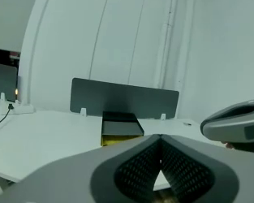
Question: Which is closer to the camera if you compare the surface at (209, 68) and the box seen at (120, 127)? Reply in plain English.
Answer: Weighing the surface at (209, 68) against the box seen at (120, 127) for camera distance, the nearer is the box seen at (120, 127).

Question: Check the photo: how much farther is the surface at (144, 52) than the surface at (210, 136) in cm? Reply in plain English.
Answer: The depth of the surface at (144, 52) exceeds that of the surface at (210, 136) by 79.7 centimeters.

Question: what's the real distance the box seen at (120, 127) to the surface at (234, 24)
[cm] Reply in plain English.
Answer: The Euclidean distance from the box seen at (120, 127) to the surface at (234, 24) measures 111.6 centimeters.

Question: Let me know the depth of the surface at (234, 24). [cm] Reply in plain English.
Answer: The distance between the lens and the surface at (234, 24) is 58.4 centimeters.

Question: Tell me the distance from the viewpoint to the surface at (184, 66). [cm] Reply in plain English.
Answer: From the viewpoint of this photo, the surface at (184, 66) is 93.2 centimeters away.

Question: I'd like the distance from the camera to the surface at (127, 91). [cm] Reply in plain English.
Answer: The depth of the surface at (127, 91) is 87.4 centimeters.

